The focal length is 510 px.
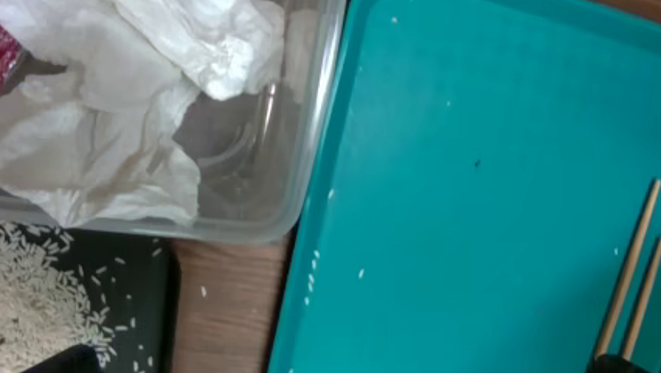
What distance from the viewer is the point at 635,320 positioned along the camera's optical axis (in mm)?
377

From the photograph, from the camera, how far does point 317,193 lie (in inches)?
12.49

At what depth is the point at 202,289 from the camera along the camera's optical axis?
319 mm

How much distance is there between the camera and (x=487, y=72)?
0.326 m

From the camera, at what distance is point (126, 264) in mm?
304

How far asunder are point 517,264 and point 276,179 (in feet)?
0.672

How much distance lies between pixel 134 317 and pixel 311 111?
18.6cm

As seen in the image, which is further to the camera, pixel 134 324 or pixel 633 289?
pixel 633 289

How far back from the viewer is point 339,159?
1.046 ft

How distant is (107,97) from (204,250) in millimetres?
119

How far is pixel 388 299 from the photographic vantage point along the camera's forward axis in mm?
340

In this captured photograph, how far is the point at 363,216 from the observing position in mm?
327

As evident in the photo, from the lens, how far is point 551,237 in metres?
0.355

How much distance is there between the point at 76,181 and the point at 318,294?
17.2cm

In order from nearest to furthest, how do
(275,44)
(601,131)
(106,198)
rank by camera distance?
(106,198) → (275,44) → (601,131)

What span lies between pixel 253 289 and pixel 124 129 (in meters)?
0.138

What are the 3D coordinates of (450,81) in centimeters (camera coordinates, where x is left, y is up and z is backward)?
(-7.7, 6.7, -32.3)

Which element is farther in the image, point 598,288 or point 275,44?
point 598,288

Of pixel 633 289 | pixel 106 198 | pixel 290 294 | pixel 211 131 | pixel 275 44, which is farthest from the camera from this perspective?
pixel 633 289

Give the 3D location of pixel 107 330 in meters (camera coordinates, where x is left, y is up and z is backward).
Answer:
(0.135, -0.087, -0.307)

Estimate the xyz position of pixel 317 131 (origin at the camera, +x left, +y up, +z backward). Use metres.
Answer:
(0.005, 0.023, -0.213)

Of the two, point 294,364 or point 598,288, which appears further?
point 598,288

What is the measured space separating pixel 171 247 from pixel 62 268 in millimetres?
62
